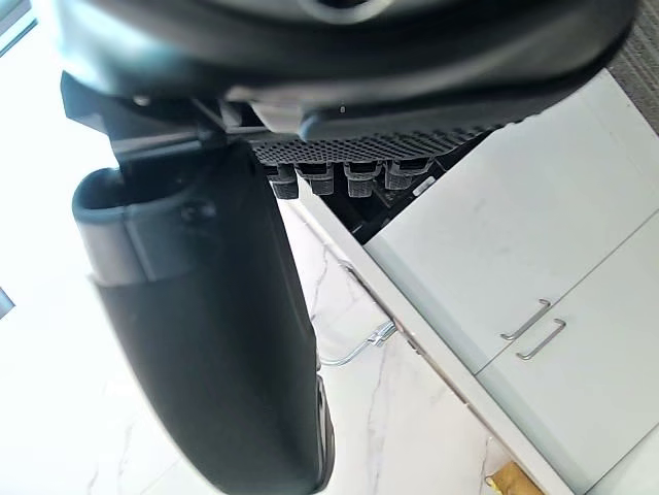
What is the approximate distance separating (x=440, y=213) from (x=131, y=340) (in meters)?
0.721

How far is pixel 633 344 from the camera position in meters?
0.722

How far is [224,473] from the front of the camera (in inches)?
2.52

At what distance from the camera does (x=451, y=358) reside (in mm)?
670

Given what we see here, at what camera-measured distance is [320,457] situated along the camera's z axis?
0.259ft

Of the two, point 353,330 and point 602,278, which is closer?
point 602,278

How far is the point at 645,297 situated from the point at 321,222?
0.789 meters

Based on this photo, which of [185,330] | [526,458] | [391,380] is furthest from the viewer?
[391,380]

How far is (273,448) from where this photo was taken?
6.6 cm

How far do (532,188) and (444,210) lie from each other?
218mm

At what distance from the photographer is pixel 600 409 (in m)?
0.716

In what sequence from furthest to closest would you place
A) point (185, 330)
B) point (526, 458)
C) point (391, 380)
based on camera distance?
point (391, 380) → point (526, 458) → point (185, 330)

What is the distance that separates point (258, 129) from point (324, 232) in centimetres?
61.8

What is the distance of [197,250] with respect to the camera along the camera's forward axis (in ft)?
0.165

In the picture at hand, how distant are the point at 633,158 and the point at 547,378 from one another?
566 millimetres

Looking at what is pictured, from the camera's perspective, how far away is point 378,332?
1.229 metres

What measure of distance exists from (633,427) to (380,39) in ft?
3.546

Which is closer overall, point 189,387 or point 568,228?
point 189,387

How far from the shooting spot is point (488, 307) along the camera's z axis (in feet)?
2.324

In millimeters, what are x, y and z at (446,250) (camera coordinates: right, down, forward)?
(255, -2, 708)

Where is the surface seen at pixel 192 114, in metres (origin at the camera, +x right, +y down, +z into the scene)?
(-0.024, -0.023, 0.052)

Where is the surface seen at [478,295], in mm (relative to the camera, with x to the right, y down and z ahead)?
(328, 102, 708)
